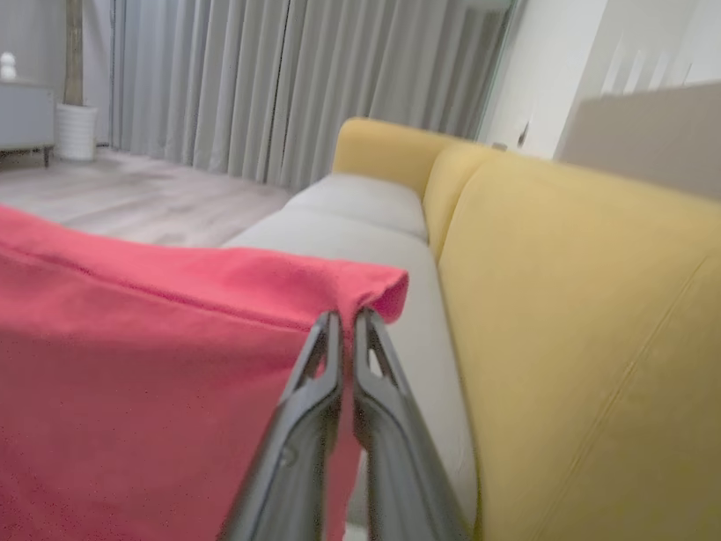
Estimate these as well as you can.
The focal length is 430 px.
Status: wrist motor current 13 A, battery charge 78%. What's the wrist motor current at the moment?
13 A

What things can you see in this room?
I can see a sofa, a piece of fabric, long curtains, a white pot, a grey cabinet, a pale floor and the gripper's jaws.

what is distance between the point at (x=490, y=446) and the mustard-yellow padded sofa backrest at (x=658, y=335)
About 0.255 metres

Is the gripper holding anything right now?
Yes, it is pinching the edge of a pinkish-red cloth.

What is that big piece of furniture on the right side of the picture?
It is a sofa with a yellow backrest and light grey seat cushions.

